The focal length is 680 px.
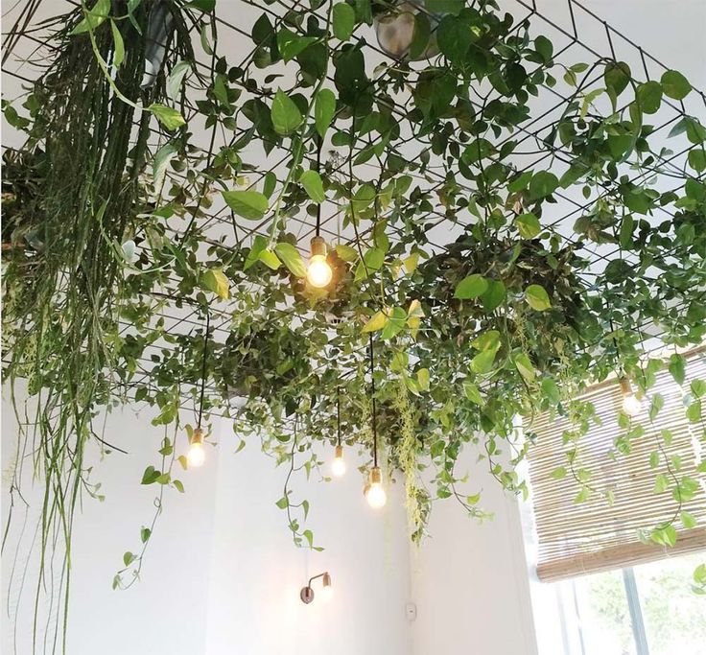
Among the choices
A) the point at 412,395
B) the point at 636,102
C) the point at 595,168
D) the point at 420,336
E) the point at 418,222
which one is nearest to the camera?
the point at 636,102

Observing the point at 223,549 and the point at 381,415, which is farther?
the point at 223,549

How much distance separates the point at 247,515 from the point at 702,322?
2.51 metres

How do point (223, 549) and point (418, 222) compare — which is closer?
point (418, 222)

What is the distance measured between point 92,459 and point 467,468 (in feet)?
6.65

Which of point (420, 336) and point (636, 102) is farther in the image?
point (420, 336)

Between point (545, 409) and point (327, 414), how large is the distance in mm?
965

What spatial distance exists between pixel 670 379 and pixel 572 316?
1.63 metres

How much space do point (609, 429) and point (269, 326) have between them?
6.61 feet

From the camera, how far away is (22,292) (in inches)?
49.7

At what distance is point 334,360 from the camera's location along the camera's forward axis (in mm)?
2133

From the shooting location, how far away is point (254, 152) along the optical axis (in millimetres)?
1953

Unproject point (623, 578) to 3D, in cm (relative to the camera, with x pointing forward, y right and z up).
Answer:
(323, 127, -119)

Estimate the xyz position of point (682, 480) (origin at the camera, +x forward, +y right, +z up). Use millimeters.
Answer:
(1955, 941, -438)

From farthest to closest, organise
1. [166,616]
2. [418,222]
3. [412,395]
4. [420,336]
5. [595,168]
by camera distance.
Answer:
1. [166,616]
2. [412,395]
3. [420,336]
4. [418,222]
5. [595,168]

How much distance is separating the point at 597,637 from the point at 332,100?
10.9ft

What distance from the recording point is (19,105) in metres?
1.84

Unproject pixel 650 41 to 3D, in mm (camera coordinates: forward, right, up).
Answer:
(1692, 736, 707)

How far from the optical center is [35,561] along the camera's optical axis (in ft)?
9.07

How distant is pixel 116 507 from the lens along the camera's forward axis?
3016 mm

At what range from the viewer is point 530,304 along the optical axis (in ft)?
3.38

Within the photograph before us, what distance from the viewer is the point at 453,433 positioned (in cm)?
232

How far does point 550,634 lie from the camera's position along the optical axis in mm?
3314
